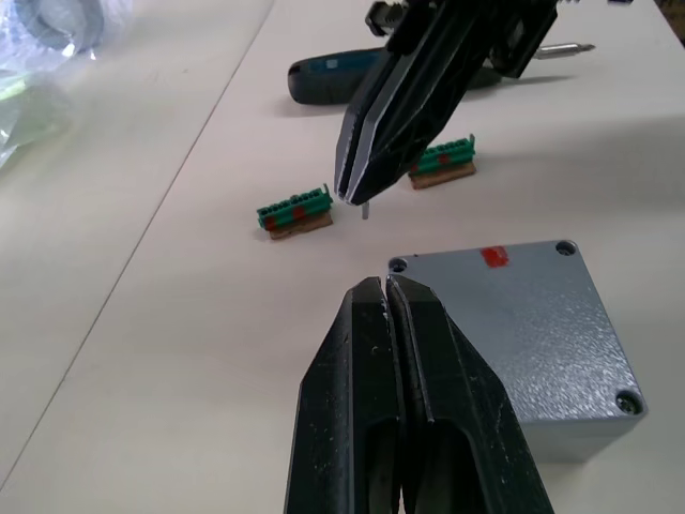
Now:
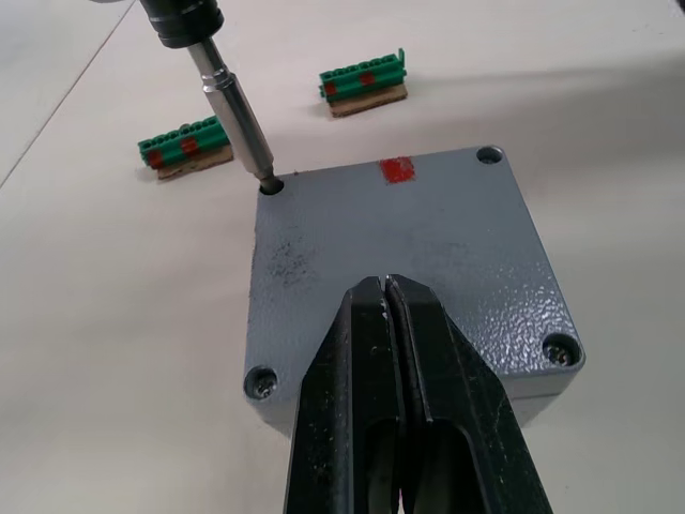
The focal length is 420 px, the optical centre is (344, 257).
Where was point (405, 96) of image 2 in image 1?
[473, 172]
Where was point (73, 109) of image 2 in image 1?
[191, 175]
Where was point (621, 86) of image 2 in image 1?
[662, 167]
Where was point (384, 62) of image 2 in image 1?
[458, 145]
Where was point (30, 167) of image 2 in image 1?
[162, 224]
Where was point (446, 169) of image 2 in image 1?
[529, 256]
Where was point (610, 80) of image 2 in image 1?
[652, 162]
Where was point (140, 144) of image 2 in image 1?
[259, 211]
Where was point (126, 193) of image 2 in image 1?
[245, 250]
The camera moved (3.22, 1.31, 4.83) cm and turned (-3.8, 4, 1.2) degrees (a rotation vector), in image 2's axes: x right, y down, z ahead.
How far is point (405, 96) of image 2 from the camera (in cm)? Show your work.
Match in image 1: (473, 172)
Lens distortion: small
Corrected for the turn = (473, 172) rotated by (3.8, -4, -1.2) degrees = (441, 142)
Parallax in y = 142 - 96 = 46 px
Pixels from centre = 142 - 257 = -115 px
Depth = (focal length · move down - pixels from centre · move ahead) / parallax = (420 · 1.31 - (-115) · 4.83) / 46 = (550.2 - (-555.45)) / 46 = 1105.65 / 46 = 24.0 cm
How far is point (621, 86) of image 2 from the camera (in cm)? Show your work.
Match in image 1: (662, 167)
Lens distortion: small
Corrected for the turn = (662, 167) rotated by (3.8, -4, -1.2) degrees = (621, 136)
Parallax in y = 136 - 86 = 50 px
Pixels from centre = 136 - 257 = -121 px
Depth = (focal length · move down - pixels from centre · move ahead) / parallax = (420 · 1.31 - (-121) · 4.83) / 50 = (550.2 - (-584.43)) / 50 = 1134.63 / 50 = 22.7 cm
